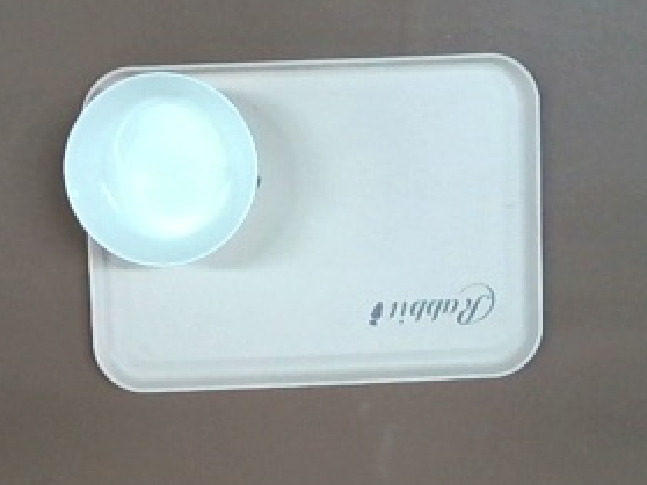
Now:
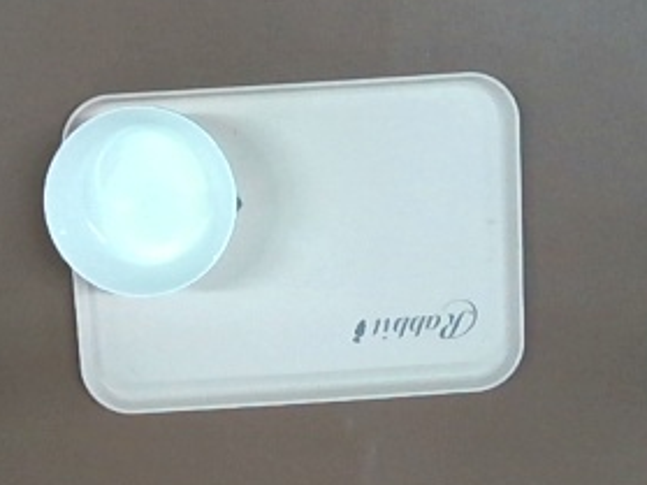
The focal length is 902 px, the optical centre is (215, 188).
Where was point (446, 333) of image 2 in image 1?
[463, 317]
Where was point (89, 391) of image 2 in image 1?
[101, 368]
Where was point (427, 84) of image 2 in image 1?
[448, 65]
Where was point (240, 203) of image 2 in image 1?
[259, 179]
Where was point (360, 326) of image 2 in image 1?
[377, 308]
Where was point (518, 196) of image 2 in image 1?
[537, 179]
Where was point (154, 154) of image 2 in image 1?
[174, 126]
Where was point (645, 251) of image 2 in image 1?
out of view
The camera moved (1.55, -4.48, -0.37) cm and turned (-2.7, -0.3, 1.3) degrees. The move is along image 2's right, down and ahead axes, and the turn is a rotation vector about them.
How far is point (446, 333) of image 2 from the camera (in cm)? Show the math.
In image 1: (463, 317)
Lens distortion: small
With the camera's turn undone = (463, 317) rotated by (2.7, 0.3, -1.3) degrees = (469, 268)
Shift in y = 268 - 333 = -65 px
Pixels from centre = 268 - 188 = 80 px
Depth = (focal length * move down - pixels from centre * move ahead) / shift = (902 * (-4.48) - 80 * (-0.37)) / (-65) = (-4040.96 - (-29.6)) / (-65) = -4011.36 / (-65) = 61.7 cm
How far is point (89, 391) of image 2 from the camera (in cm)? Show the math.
In image 1: (101, 368)
Lens distortion: small
With the camera's turn undone = (101, 368) rotated by (2.7, 0.3, -1.3) degrees = (110, 327)
Shift in y = 327 - 391 = -64 px
Pixels from centre = 327 - 188 = 139 px
Depth = (focal length * move down - pixels from centre * move ahead) / shift = (902 * (-4.48) - 139 * (-0.37)) / (-64) = (-4040.96 - (-51.43)) / (-64) = -3989.53 / (-64) = 62.3 cm
